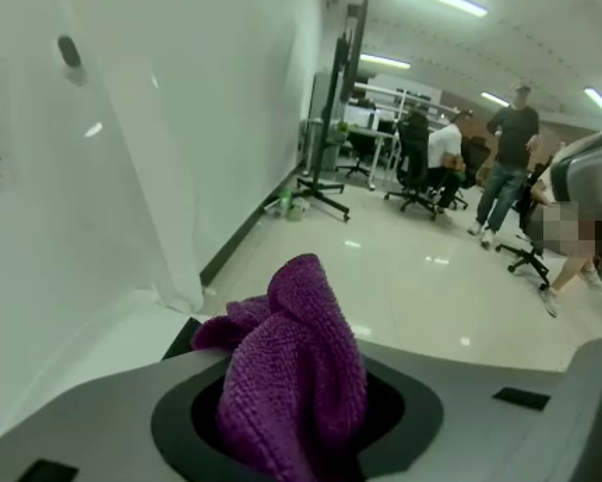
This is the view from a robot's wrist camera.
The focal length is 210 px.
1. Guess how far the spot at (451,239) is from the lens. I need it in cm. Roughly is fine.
184 cm.
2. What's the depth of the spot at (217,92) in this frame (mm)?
643 mm.
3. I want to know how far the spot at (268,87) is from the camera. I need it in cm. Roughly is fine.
112 cm.
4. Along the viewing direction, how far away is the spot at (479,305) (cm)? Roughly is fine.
111 cm.
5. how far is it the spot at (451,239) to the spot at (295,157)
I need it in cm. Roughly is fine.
202 cm.
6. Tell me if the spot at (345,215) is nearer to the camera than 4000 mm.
Yes.
